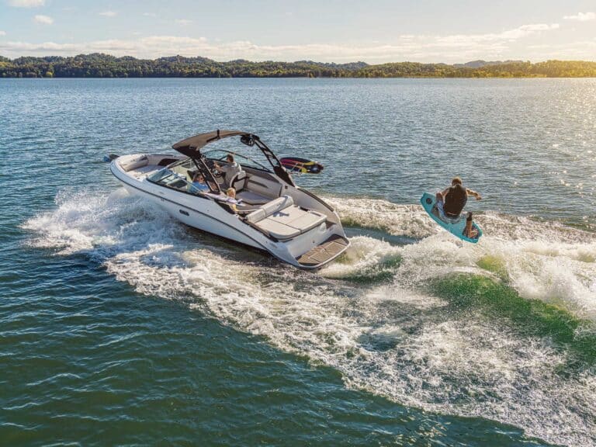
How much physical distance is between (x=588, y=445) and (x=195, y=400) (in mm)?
6468

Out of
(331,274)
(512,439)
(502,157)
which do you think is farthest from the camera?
(502,157)

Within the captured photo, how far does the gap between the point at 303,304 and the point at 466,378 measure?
4.16 m

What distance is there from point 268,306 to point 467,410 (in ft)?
16.7

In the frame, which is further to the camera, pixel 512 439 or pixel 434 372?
pixel 434 372

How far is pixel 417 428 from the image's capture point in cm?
763

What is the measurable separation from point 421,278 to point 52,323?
921cm

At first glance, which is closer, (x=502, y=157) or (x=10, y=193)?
(x=10, y=193)

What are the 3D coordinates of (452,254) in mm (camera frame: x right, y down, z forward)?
(4395, 875, 13258)

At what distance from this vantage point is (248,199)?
1714 cm

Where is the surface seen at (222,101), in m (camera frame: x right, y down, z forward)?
(-11.54, -18.64, 70.88)

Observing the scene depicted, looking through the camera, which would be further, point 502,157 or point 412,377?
point 502,157

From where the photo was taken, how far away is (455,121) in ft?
145

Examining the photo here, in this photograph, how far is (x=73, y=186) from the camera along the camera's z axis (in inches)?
850

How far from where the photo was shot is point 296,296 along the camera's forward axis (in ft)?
38.7

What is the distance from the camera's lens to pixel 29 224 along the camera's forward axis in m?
16.8

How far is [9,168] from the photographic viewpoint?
80.2 feet

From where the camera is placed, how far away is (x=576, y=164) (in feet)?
85.5

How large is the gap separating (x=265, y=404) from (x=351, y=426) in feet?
5.21

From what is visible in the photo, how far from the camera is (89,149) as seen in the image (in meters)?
30.1

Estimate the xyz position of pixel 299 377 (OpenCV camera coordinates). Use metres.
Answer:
(0.04, 2.97, 8.95)

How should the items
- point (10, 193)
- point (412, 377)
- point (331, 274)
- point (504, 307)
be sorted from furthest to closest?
point (10, 193) → point (331, 274) → point (504, 307) → point (412, 377)

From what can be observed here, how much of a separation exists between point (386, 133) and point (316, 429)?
31358 millimetres
